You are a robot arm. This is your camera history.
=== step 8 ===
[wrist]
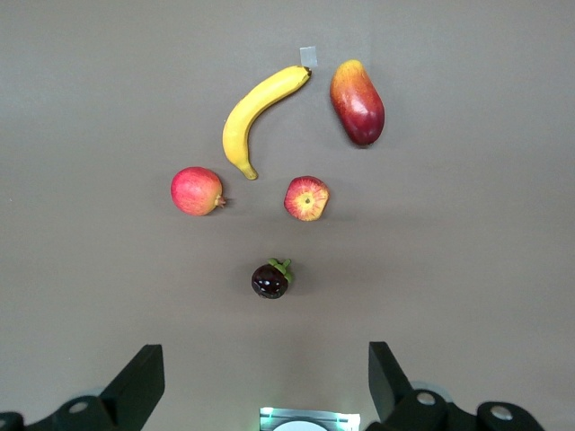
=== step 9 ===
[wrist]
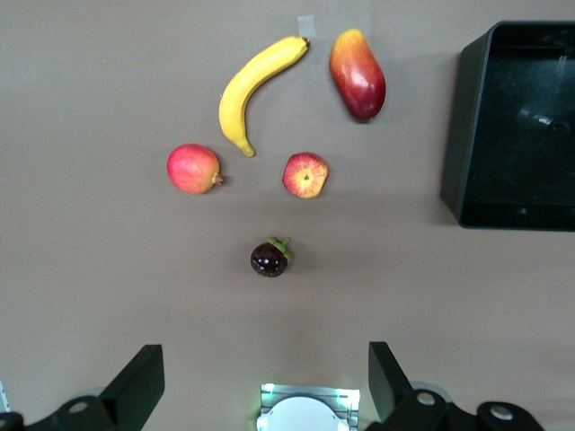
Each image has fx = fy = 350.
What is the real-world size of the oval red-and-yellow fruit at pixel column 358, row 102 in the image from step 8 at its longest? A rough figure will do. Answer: The overall length of the oval red-and-yellow fruit at pixel column 358, row 102 in the image from step 8 works out to 115 millimeters.
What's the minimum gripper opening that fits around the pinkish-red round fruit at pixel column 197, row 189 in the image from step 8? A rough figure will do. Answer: Edge to edge, the pinkish-red round fruit at pixel column 197, row 189 in the image from step 8 spans 76 millimeters.
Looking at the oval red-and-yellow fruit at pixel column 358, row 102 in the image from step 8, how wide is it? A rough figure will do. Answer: The width across the oval red-and-yellow fruit at pixel column 358, row 102 in the image from step 8 works out to 63 millimeters.
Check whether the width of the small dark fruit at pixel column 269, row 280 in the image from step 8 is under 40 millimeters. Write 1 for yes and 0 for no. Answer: 0
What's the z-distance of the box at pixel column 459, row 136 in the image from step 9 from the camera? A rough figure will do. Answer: Along the camera's viewing axis, the box at pixel column 459, row 136 in the image from step 9 is 463 millimeters out.
